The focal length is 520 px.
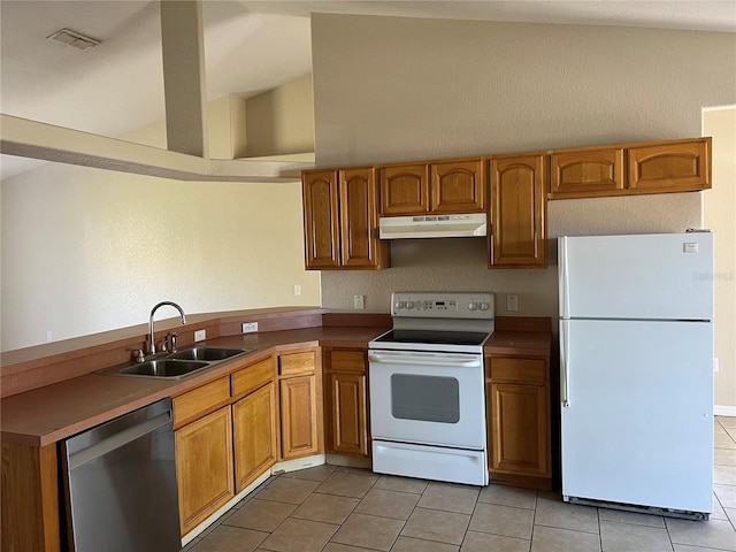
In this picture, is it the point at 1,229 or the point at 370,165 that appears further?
the point at 1,229

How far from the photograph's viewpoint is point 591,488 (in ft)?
9.55

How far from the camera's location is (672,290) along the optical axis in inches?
107

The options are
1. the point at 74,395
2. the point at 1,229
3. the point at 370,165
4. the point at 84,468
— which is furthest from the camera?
the point at 1,229

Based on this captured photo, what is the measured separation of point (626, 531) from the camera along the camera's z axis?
269 cm

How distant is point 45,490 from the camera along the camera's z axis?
6.16ft

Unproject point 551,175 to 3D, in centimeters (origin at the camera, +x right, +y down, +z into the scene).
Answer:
(115, -63, 327)

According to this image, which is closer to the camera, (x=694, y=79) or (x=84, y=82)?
(x=694, y=79)

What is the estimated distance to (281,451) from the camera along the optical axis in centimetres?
345

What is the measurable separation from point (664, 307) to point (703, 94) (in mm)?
1467

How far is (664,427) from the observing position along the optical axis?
9.07 feet

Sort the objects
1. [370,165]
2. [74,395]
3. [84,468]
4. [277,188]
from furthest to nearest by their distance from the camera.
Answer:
[277,188]
[370,165]
[74,395]
[84,468]

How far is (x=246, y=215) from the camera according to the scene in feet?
20.4

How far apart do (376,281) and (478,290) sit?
787 mm

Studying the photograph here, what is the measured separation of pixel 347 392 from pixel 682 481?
1.97 metres

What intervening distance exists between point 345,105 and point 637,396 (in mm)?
2836

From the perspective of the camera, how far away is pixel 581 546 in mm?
2562

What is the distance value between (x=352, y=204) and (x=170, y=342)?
153 centimetres

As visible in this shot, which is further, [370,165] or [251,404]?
[370,165]

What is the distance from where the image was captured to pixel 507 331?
365 centimetres

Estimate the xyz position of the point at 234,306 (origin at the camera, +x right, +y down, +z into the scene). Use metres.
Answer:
(-1.63, 0.37, 6.36)

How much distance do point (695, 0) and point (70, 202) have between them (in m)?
7.24

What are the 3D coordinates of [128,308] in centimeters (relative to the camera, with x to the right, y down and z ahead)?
(-314, 43, 685)
